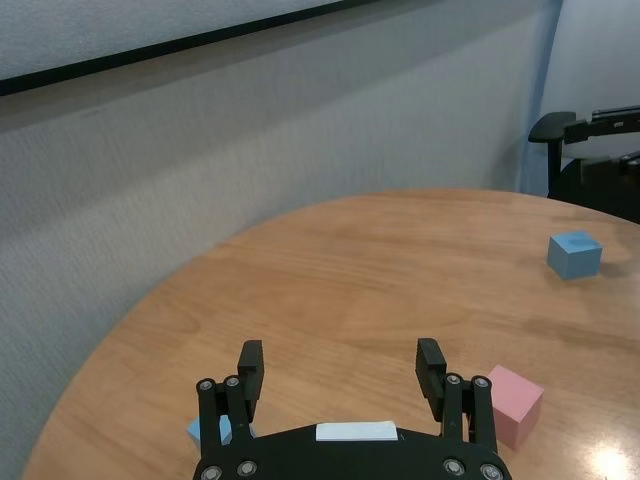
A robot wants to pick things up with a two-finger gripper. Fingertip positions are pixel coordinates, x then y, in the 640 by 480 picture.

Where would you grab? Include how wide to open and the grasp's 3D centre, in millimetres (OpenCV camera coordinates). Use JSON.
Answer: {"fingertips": [[535, 267], [617, 265]], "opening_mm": 66, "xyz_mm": [237, 21, 355]}

